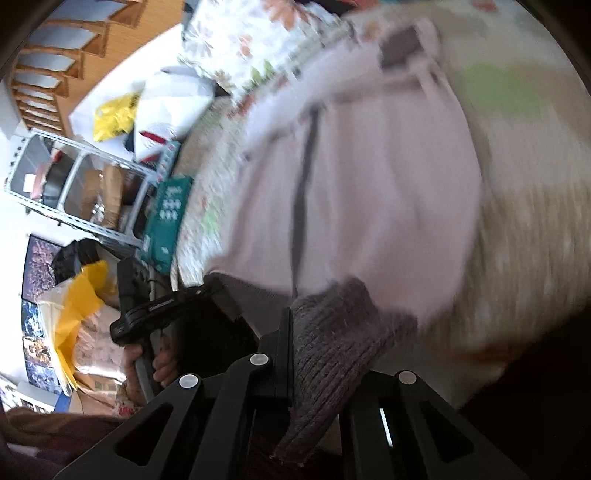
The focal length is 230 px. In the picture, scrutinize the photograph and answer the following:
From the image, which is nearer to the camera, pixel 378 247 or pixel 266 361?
pixel 266 361

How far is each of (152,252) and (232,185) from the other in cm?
45.8

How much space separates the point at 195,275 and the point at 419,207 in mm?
490

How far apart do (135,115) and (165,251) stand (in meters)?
0.64

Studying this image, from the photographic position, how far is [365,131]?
19.9cm

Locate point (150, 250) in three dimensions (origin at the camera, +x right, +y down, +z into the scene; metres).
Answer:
(-0.503, -0.014, 0.694)

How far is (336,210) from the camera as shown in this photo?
206 millimetres

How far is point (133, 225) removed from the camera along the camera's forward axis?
939mm

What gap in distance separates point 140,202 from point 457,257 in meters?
1.25

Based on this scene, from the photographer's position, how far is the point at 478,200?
0.373 feet

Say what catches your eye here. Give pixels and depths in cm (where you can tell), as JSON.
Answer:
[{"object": "teal box", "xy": [166, 218], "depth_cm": 68.2}, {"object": "garment", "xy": [369, 185], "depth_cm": 18.4}, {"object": "ribbed hem", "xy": [332, 332]}, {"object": "metal shelf rack", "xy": [85, 185]}]

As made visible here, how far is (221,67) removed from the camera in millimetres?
511

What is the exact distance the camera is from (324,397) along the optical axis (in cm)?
6.7

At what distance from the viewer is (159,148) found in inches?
31.16

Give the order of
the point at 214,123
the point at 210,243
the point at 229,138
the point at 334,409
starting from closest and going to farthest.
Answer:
the point at 334,409 < the point at 210,243 < the point at 229,138 < the point at 214,123

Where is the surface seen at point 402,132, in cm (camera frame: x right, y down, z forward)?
(10.0, -11.1, 16.7)

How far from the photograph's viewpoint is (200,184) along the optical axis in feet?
2.11

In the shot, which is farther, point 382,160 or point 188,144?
point 188,144
